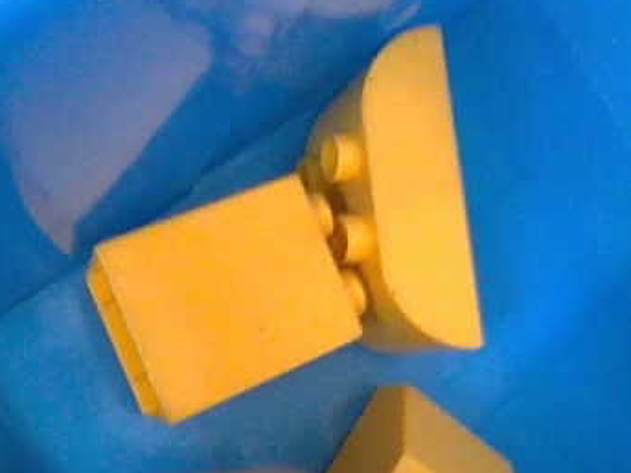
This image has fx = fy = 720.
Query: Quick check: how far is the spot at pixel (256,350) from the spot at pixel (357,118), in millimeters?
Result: About 48 millimeters apart.
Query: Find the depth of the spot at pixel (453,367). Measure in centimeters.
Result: Close to 17 centimeters.
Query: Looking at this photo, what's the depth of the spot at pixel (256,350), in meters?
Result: Approximately 0.12 meters.
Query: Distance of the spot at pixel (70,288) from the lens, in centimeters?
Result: Roughly 14 centimeters.
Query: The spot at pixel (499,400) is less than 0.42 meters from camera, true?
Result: Yes.
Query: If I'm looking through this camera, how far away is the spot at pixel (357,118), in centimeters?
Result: I'd say 14 centimeters.
